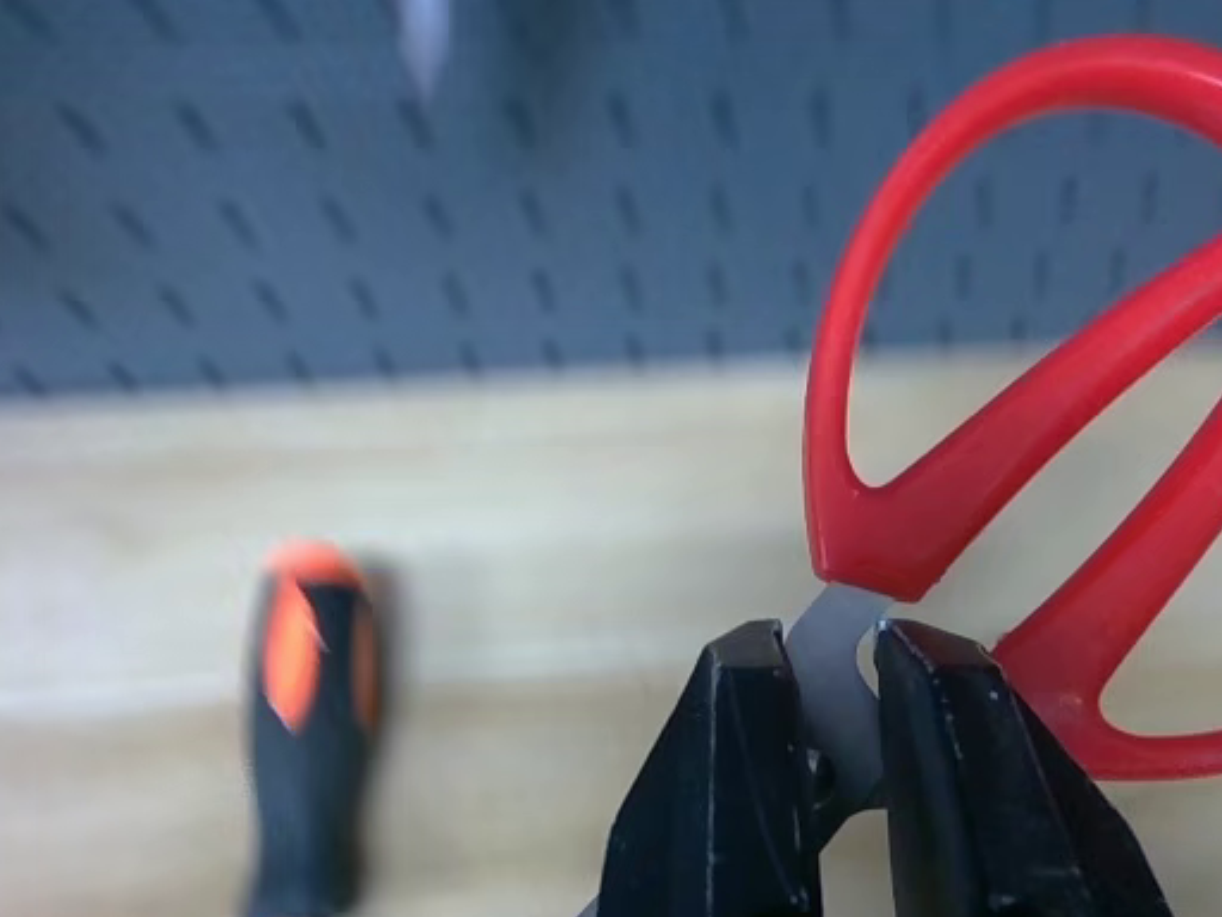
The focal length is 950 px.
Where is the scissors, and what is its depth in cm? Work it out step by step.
Location: (889, 538)
Edges: (1079, 42), (1197, 775)
Size in pixels = √((1197 - 1079)² + (775 - 42)²) = 742 px
Physical size ≈ 8.3 cm
Depth = focal length × physical size / size in pixels = 950 × 8.3 / 742 = 10.6 cm
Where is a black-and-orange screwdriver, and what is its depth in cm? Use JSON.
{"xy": [316, 662], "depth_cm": 21.5}
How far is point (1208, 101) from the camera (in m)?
0.098
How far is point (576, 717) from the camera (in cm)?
23.3
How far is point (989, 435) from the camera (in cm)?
10.0
